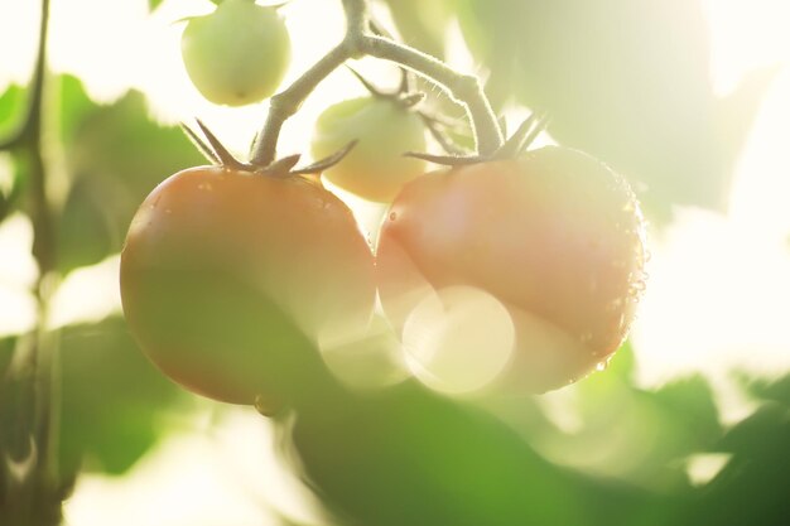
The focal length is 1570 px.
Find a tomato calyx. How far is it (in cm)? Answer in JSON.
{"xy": [268, 170], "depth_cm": 39.8}
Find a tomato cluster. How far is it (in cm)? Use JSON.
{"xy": [322, 280], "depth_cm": 38.6}
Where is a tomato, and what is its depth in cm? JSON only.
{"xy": [525, 255], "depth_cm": 37.4}
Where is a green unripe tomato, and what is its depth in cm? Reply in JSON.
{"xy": [371, 146], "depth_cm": 44.7}
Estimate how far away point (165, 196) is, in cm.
39.0
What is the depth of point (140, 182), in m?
0.533
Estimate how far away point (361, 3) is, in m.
0.410
